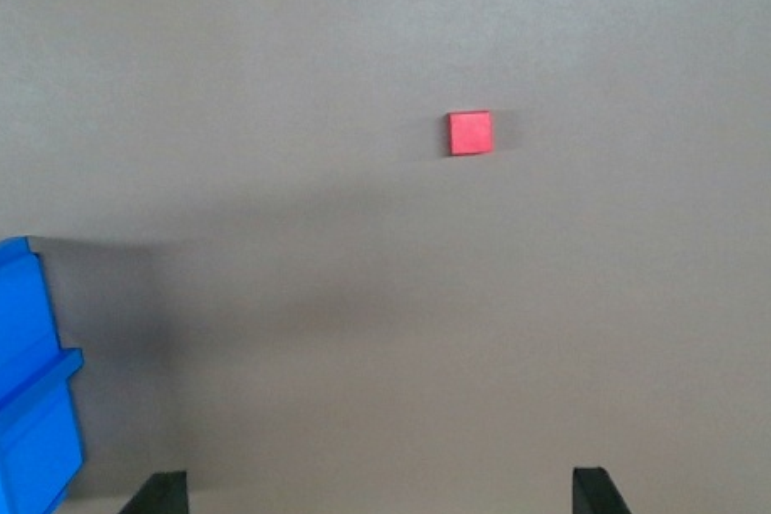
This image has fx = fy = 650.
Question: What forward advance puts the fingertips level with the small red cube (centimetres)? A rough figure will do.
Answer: Around 41 centimetres.

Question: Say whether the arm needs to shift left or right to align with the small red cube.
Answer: Right.

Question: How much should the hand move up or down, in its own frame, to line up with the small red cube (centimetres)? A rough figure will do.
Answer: Up 12 centimetres.

